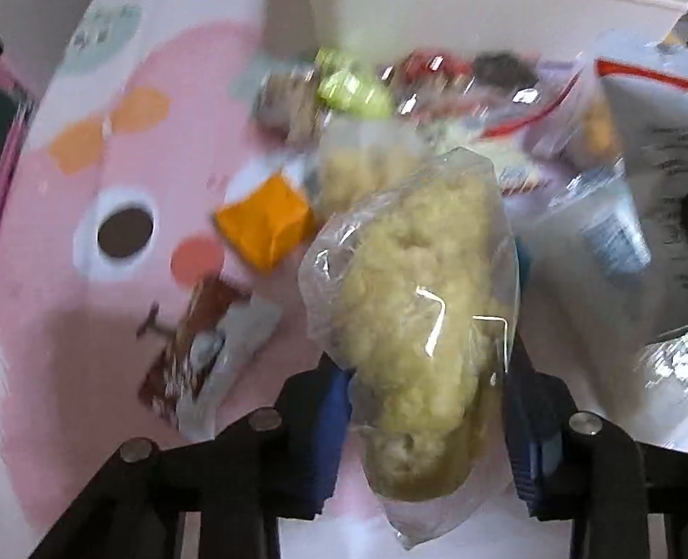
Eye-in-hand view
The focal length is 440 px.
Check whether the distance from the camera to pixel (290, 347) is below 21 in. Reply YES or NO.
YES

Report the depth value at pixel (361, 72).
about 10.3 in

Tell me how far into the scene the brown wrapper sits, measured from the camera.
about 8.1 in

